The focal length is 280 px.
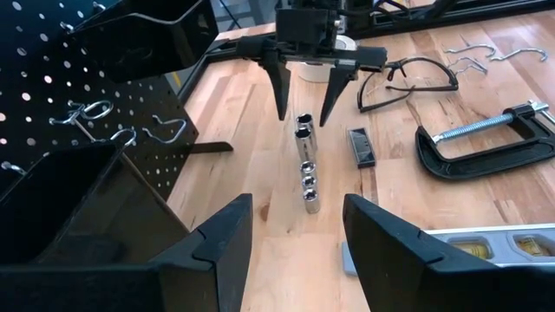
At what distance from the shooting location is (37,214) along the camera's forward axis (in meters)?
0.21

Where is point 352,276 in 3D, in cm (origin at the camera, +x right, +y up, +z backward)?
(7.2, -11.6, -27.8)

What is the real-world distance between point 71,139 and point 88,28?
0.328ft

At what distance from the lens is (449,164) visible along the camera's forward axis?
32.3 cm

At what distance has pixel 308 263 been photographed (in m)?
0.30

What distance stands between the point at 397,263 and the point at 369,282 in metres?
0.02

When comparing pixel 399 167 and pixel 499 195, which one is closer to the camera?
pixel 499 195

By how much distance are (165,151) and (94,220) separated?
0.727 feet

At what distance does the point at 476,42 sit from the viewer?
50.0cm

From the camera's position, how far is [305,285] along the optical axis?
28.2cm

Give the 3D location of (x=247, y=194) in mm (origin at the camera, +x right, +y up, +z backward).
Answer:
(-12, -13, -105)

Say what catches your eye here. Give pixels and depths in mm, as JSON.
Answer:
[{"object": "small dark block", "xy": [360, 145], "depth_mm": 380}]

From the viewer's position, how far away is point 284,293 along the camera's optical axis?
0.922ft

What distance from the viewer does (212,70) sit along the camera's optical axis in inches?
26.24

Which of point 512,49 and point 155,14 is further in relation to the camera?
point 512,49

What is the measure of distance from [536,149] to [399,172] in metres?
0.15

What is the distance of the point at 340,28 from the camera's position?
1.977 ft

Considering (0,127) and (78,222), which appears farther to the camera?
(0,127)
